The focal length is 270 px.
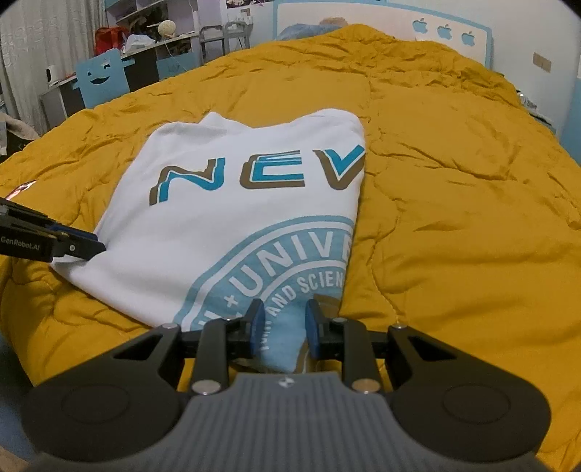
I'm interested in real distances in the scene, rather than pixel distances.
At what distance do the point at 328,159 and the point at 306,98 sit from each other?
0.389 metres

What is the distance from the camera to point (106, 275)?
0.156m

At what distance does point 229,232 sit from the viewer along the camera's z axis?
166mm

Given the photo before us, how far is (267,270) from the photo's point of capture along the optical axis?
0.148 m

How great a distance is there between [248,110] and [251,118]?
60mm

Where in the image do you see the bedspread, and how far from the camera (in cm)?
(453, 217), 20.8 cm

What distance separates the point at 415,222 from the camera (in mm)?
203

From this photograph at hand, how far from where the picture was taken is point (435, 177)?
27.4cm

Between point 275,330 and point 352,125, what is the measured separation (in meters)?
0.261

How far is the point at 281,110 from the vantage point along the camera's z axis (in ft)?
1.563

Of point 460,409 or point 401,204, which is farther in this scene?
point 401,204

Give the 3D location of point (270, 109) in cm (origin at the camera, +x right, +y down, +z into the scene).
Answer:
(-3.4, -26.7, 48.4)

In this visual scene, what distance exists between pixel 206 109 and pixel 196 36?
167.7cm

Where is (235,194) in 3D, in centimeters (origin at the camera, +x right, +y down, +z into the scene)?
(-3.9, -3.8, 19.8)

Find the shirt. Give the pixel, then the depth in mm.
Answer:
(232,225), 169 mm

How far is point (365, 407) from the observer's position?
0.049 meters

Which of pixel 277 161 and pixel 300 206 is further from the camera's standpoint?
pixel 277 161

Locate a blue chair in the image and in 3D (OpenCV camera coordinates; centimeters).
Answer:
(101, 78), at (-135.7, -121.9, 133.6)

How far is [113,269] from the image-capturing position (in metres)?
0.158

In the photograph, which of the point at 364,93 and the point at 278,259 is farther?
the point at 364,93
